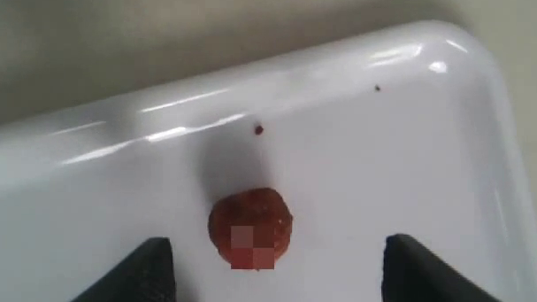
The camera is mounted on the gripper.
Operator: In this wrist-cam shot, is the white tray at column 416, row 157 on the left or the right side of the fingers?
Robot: Right
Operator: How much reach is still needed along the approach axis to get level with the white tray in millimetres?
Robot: 53 millimeters
